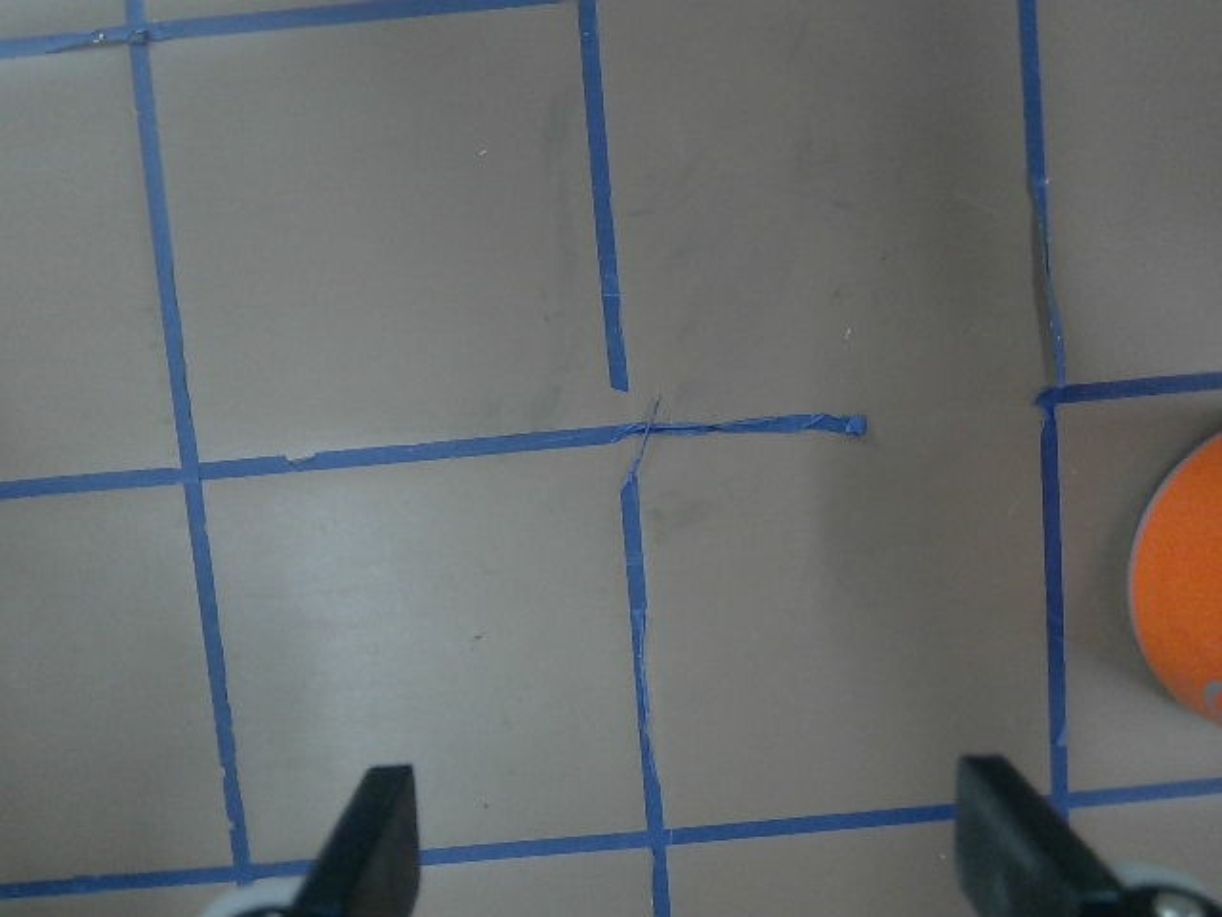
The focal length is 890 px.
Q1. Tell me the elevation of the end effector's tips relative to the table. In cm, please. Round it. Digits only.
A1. 34

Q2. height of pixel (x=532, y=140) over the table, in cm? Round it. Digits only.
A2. 0

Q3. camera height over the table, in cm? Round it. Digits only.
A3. 49

